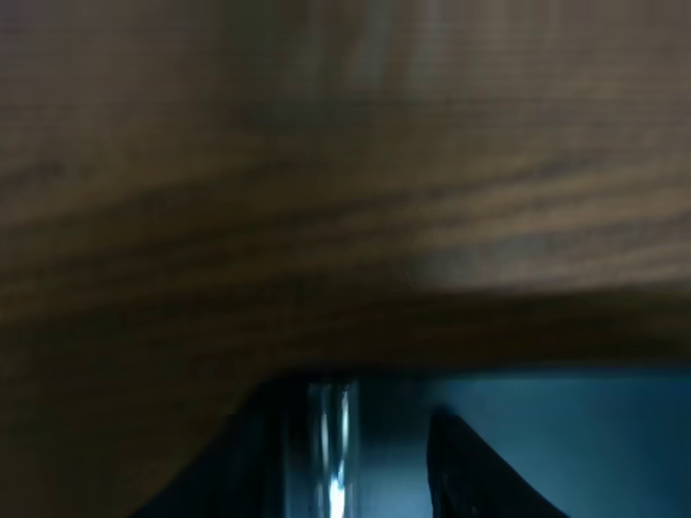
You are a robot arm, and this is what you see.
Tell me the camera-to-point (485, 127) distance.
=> 17.3 cm, roughly.
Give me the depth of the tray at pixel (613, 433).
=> It's about 15.8 cm away.
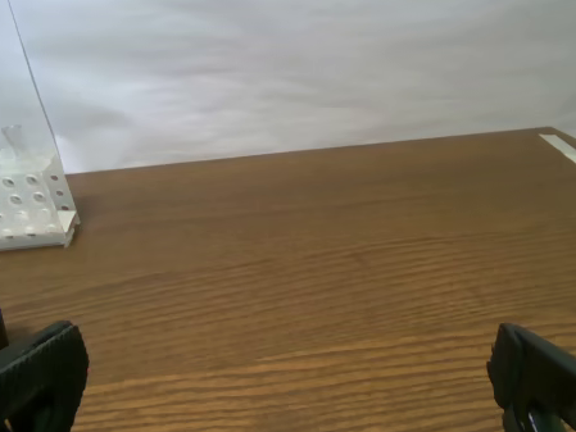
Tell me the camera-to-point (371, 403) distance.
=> 27.4 cm, roughly.
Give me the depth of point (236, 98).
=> It's about 58.9 cm away.
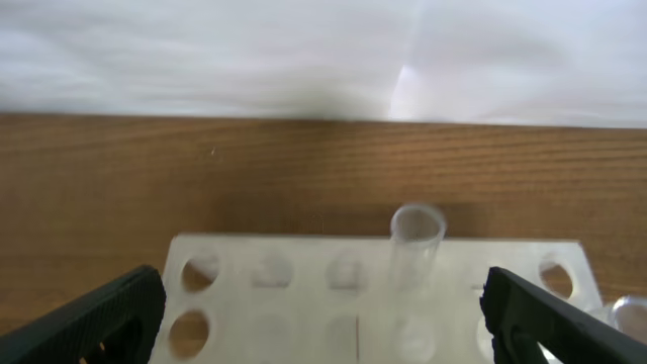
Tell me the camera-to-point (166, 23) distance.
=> 22.1 cm, roughly.
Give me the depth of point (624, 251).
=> It's about 23.7 cm away.
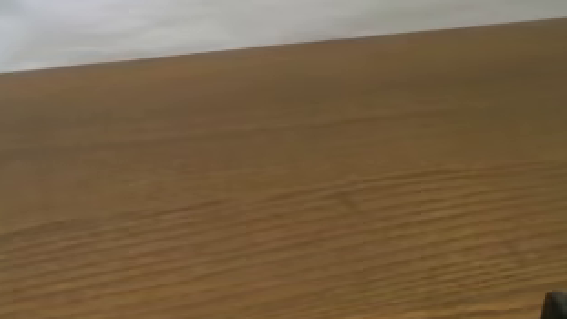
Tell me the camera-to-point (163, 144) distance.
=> 47.6 cm, roughly.
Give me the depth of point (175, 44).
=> It's about 61.9 cm away.
